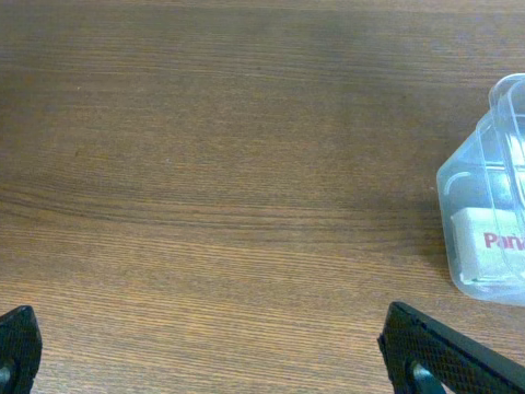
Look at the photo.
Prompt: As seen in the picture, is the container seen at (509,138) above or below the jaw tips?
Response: The container seen at (509,138) appears above the jaw tips in the picture.

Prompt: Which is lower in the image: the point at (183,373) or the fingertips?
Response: In the image, the point at (183,373) appears lower than the fingertips.

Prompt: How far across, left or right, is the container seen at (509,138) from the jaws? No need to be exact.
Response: Lining my fingers up with the container seen at (509,138) takes a sideways move of 18 centimeters right.

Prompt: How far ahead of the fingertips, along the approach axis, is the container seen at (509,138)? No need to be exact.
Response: Along the tool axis, the container seen at (509,138) sits beyond the tool tip by 14 centimeters.

